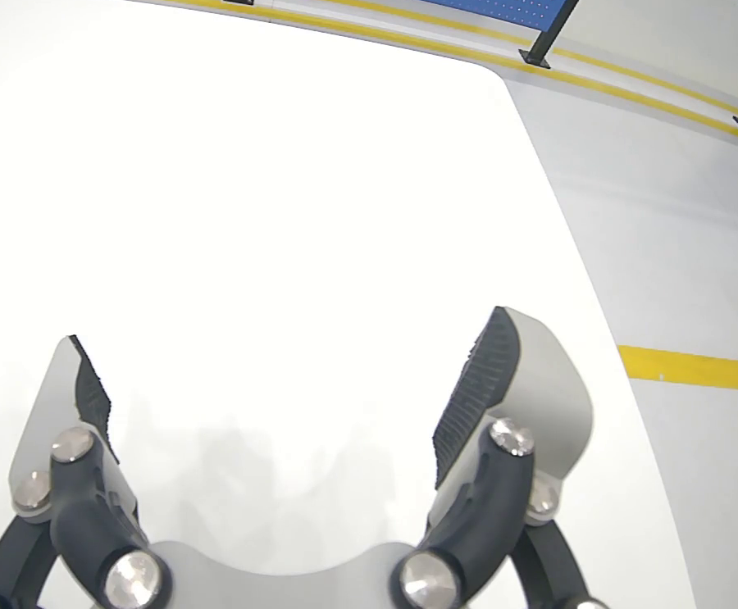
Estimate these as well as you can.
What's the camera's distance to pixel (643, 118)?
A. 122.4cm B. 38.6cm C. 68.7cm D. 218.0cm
D
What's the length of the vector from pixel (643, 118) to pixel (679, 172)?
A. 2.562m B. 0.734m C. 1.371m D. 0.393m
D
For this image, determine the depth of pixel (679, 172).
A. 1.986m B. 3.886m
A
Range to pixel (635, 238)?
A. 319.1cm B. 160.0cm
B
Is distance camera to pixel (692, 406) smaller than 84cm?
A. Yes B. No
B
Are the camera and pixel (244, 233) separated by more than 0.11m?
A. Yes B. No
A
